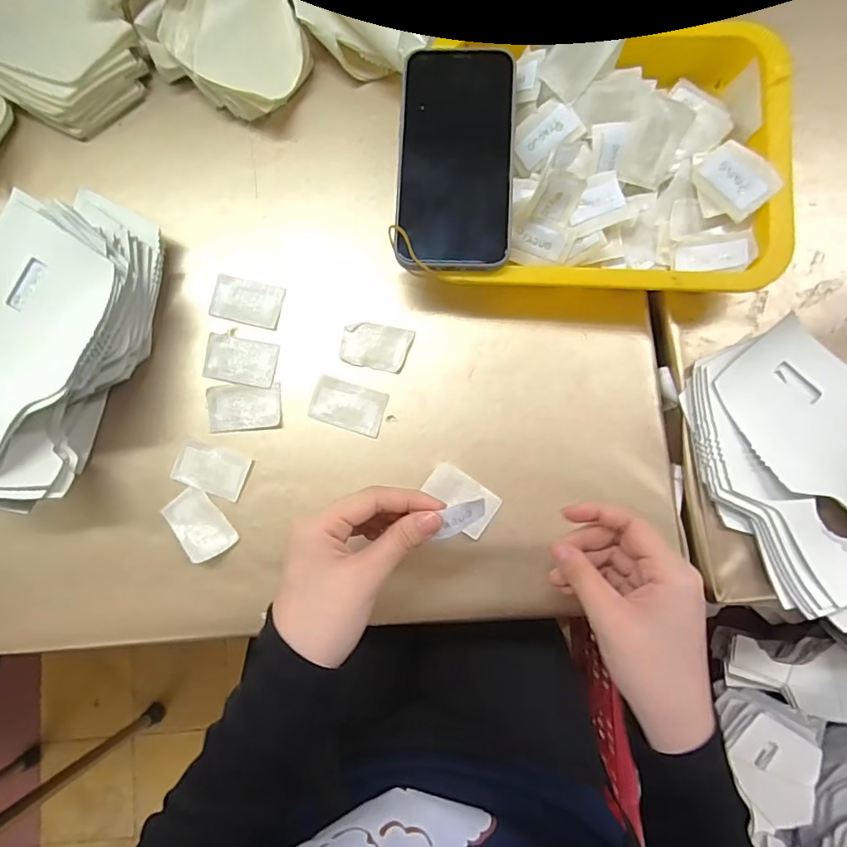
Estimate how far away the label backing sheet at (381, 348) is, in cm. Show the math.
Opposite edges: (341, 339), (408, 353)
Real size ≈ 5.3 cm
Apparent size = √((408 - 341)² + (353 - 339)²) = 68 px
Focal length ≈ 500 px
Distance from the camera = focal length · real size / apparent size = 500 · 5.3 / 68 = 39.0 cm
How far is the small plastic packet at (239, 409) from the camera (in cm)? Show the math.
Opposite edges: (207, 409), (281, 404)
Real size ≈ 5.6 cm
Apparent size = √((281 - 207)² + (409 - 404)²) = 74 px
Distance from the camera = focal length · real size / apparent size = 500 · 5.6 / 74 = 37.8 cm
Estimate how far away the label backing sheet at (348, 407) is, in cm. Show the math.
Opposite edges: (312, 396), (383, 417)
Real size ≈ 5.6 cm
Apparent size = √((383 - 312)² + (417 - 396)²) = 74 px
Distance from the camera = focal length · real size / apparent size = 500 · 5.6 / 74 = 37.8 cm
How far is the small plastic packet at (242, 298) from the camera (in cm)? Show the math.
Opposite edges: (212, 295), (281, 310)
Real size ≈ 5.5 cm
Apparent size = √((281 - 212)² + (310 - 295)²) = 71 px
Distance from the camera = focal length · real size / apparent size = 500 · 5.5 / 71 = 38.7 cm
